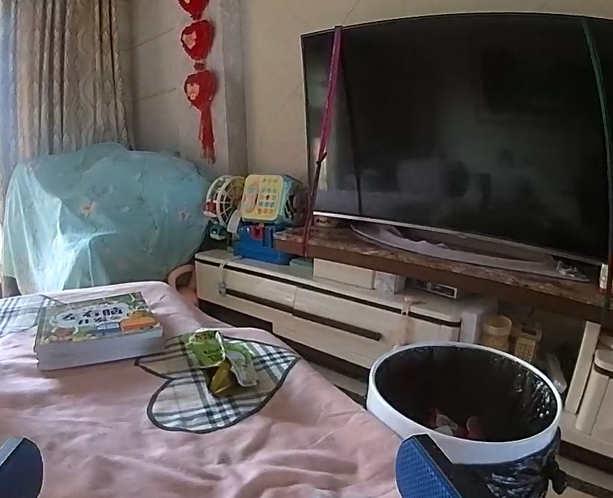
Kindly provide the distance between the point at (5, 473) and the book at (97, 326). Give it in centimetres. A rough figure will do. Return JSON. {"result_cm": 46}
Kindly provide the distance between the dark television at (473, 137) and the point at (477, 244). Give it in centimetres. A rough figure will do. Return JSON. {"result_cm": 34}
Kindly provide the distance between the point at (276, 121) and the point at (512, 24). Give it in centimetres. A rough figure will do. Return JSON. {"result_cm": 116}
Kindly provide the distance between the point at (486, 382) and the point at (462, 318). Give it in centimetres. A rough figure will do. Return JSON. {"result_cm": 73}
The book at (97, 326) is how far from the camera? Give it in centimetres. A rough figure will do. Return JSON. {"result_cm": 49}
Which is at a greater distance from the camera, the point at (558, 241) or the point at (486, 382)? Return JSON. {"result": "point at (558, 241)"}
is the point at (276, 121) closer than 100 centimetres to the camera
Return JSON. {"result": false}
